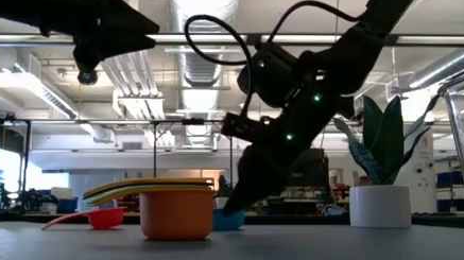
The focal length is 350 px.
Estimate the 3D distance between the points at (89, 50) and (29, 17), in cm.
8.5
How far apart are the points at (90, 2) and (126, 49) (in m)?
0.10
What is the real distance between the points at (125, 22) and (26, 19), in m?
0.12
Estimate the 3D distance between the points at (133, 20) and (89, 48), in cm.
8.3
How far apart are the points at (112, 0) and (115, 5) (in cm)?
0.7
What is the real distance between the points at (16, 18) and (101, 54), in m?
0.11
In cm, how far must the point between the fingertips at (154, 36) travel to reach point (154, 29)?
1.9
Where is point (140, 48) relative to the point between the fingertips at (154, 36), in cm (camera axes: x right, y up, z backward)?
-2.0, -1.2, -1.1
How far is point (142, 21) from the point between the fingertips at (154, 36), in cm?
3.0
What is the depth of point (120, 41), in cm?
47.5
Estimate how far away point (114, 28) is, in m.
0.43
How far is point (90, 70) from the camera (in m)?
0.52
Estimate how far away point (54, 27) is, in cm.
43.3
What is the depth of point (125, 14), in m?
0.43
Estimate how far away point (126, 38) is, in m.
0.48
